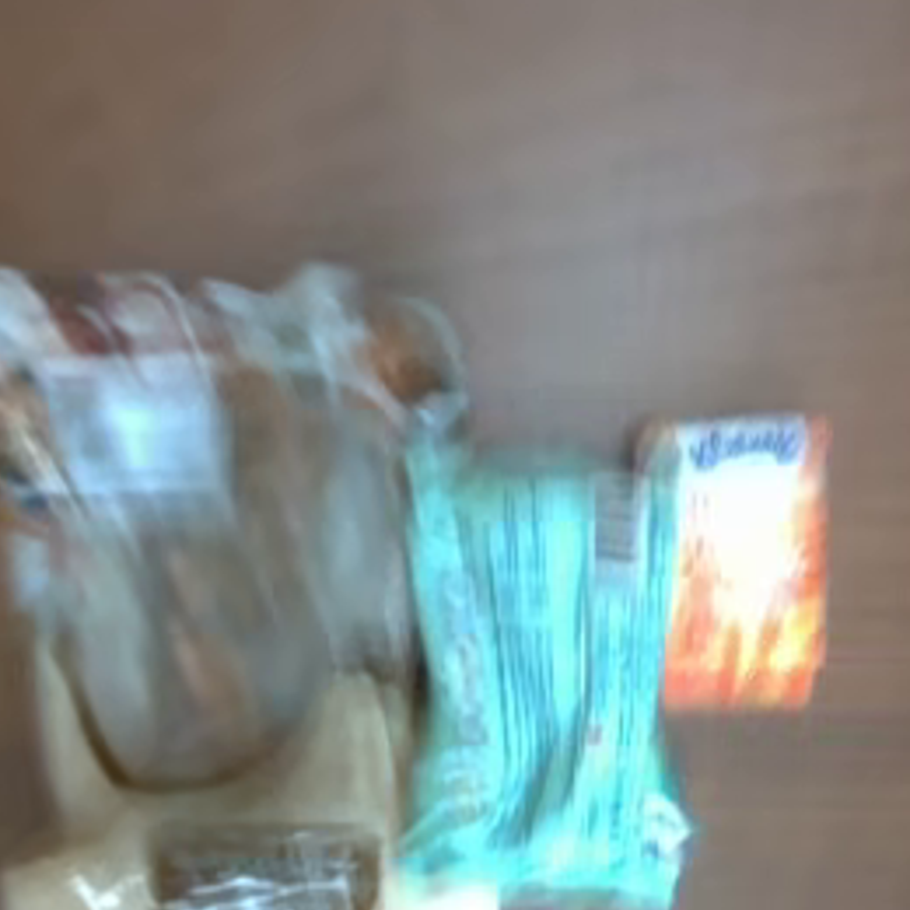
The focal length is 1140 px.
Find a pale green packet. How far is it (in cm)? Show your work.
Location: (551, 820)
Edges: (431, 677), (659, 681)
Size in the image = sqrt((659 - 431)**2 + (681 - 677)**2) = 228 px
Actual size ~ 6.3 cm
Depth = focal length * actual size / size in the image = 1140 * 6.3 / 228 = 31.5 cm
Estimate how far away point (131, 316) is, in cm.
34.3
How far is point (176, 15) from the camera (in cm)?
32.9
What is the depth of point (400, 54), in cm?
33.0
